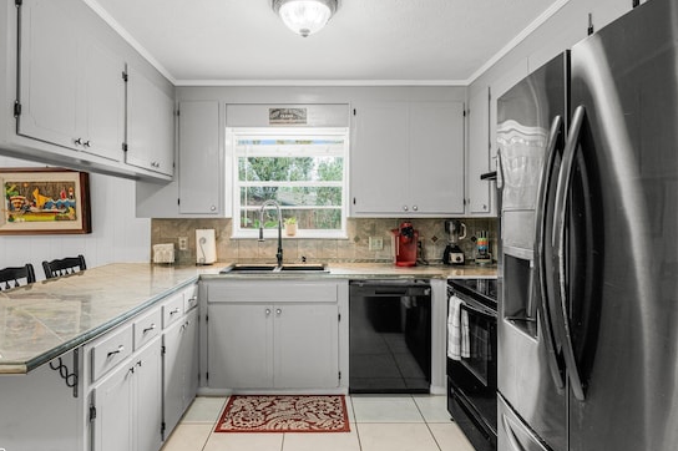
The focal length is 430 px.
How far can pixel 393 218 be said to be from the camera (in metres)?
3.79

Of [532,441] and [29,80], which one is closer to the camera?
[532,441]

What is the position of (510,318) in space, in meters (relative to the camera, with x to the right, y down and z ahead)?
(0.57, 0.31, 1.48)

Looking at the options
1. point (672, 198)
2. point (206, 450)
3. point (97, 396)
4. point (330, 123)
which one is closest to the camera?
point (672, 198)

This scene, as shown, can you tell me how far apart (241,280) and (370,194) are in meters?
1.26

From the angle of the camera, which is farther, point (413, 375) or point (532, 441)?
point (413, 375)

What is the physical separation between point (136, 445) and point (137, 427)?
0.07 meters

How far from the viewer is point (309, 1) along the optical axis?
6.85ft

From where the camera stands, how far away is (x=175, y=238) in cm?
373

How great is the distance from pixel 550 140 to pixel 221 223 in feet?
10.1

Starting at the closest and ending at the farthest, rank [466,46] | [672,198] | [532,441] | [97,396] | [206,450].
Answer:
[672,198] → [532,441] → [97,396] → [206,450] → [466,46]

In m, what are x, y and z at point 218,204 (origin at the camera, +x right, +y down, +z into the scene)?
(-1.00, -0.17, 3.49)

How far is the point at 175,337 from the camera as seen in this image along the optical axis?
102 inches

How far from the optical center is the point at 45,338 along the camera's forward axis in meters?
1.42

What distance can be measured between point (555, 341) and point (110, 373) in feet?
5.31

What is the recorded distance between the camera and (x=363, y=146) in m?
3.53

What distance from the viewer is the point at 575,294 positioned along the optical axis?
1038 mm

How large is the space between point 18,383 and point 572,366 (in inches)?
66.9

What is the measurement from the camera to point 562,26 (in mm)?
2256

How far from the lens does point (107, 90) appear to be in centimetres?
233

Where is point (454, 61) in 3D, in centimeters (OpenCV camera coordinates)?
(84, -120, 314)

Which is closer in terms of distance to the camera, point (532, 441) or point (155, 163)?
point (532, 441)

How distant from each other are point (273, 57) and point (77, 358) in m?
2.28
